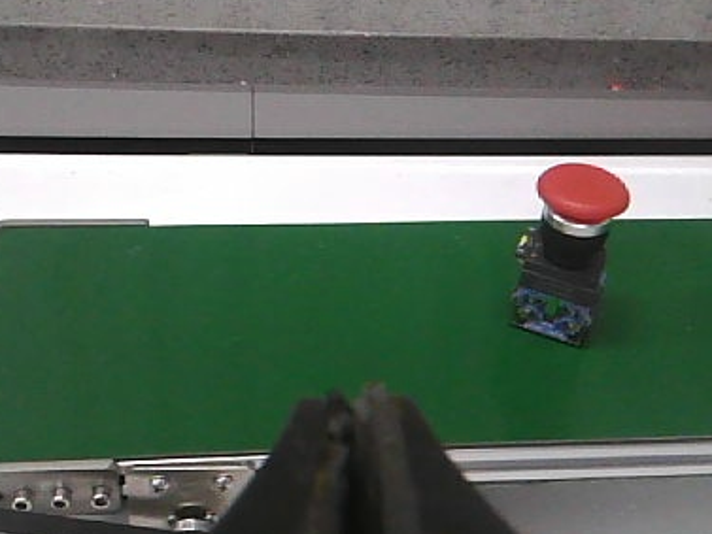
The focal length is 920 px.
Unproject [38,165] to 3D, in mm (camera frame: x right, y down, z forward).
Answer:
(-214, -69, 625)

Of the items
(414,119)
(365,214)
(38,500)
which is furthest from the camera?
(414,119)

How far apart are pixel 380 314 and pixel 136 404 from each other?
0.387 feet

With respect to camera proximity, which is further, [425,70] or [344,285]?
[425,70]

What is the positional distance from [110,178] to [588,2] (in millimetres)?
354

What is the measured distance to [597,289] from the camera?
15.71 inches

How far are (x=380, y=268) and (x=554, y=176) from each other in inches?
3.94

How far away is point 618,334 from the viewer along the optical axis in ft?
1.396

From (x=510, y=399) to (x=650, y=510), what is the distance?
0.103m

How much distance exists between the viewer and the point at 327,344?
41.1 centimetres

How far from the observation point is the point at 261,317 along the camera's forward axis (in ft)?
1.383

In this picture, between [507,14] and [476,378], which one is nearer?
[476,378]

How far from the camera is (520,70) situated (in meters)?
0.621

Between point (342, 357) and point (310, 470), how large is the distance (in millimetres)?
311

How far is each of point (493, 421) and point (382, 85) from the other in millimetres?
306

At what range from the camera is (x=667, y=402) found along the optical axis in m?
0.395

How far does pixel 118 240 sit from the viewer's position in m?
0.457

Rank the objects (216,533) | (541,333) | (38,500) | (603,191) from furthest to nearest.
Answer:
(541,333)
(603,191)
(38,500)
(216,533)

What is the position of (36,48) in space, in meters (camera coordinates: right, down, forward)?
(-0.201, -0.138, 0.583)

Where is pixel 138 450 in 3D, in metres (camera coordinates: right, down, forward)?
(-0.084, 0.070, 0.358)

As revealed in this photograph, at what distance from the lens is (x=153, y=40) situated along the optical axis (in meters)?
0.586

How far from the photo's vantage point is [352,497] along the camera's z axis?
0.109 m

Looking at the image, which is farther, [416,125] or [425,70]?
[416,125]
